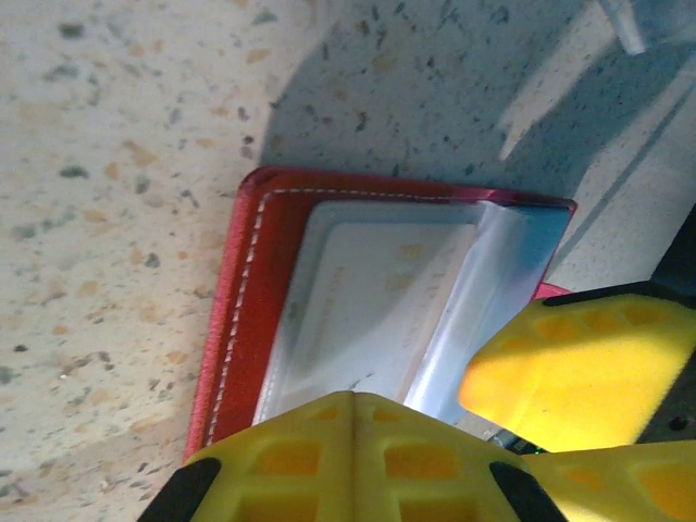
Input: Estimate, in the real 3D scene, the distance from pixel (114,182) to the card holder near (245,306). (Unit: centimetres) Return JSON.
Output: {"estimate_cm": 3}
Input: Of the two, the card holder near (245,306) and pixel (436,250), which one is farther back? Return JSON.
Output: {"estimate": "pixel (436,250)"}
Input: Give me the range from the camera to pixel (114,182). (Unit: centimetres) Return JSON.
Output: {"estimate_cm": 6}
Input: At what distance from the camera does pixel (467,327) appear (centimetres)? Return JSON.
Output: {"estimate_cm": 14}
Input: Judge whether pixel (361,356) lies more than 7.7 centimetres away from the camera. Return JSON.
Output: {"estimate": true}
